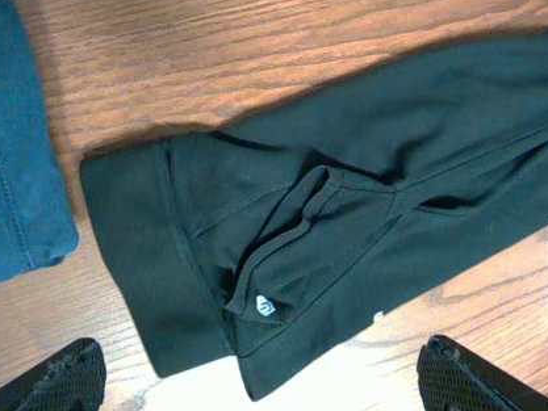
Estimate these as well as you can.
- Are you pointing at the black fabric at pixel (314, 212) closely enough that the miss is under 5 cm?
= Nope
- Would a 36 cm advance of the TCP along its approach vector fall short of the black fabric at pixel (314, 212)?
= Nope
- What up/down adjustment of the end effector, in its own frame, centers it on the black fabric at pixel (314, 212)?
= 9.2 cm down
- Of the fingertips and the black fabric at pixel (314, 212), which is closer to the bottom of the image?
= The fingertips
